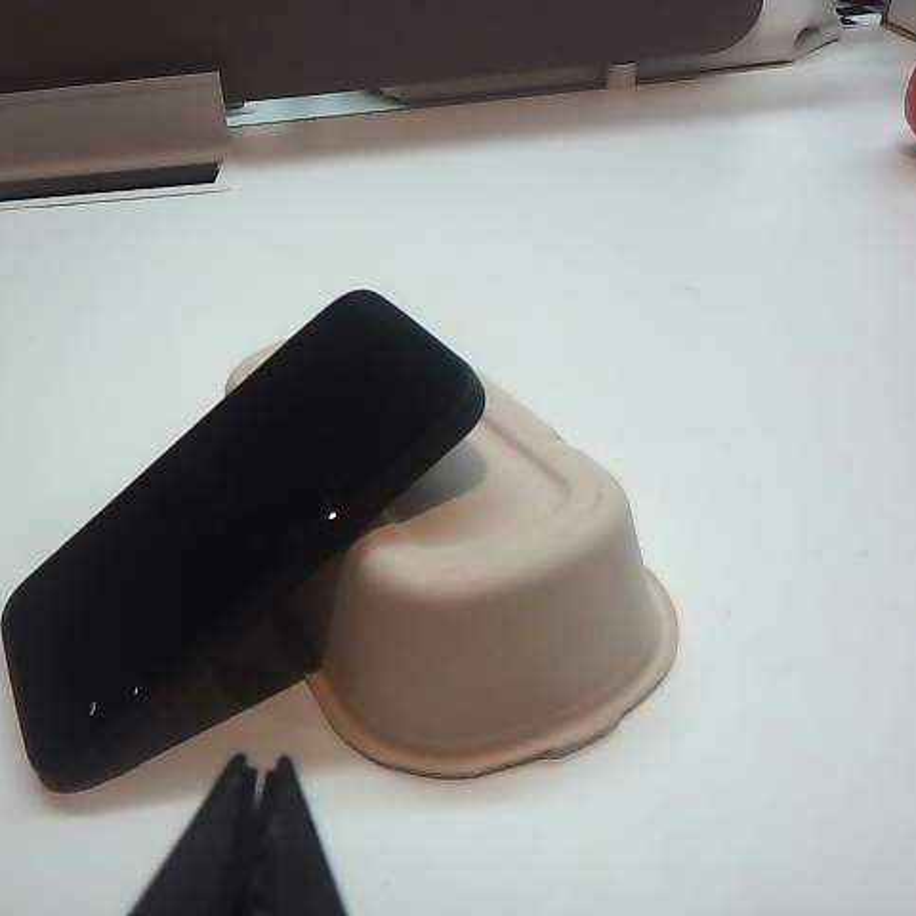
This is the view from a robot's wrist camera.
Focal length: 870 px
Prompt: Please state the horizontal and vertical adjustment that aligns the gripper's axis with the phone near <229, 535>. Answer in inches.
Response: The alignment correction needed for the phone near <229, 535> in the tool frame is 1.1 inches left and 2.6 inches down.

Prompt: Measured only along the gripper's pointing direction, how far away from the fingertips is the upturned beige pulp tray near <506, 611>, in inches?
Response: Still 4.2 inches.

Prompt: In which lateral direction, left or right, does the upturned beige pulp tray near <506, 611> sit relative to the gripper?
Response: Right, judging by the image.

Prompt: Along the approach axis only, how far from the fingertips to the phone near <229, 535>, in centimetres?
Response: Roughly 13.7 centimetres ahead of the tips.

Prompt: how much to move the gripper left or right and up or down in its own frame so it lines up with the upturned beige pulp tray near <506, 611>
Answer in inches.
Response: Aligning the claw with the upturned beige pulp tray near <506, 611> in the gripper's own frame takes 1.9 inches right and 2.7 inches down.

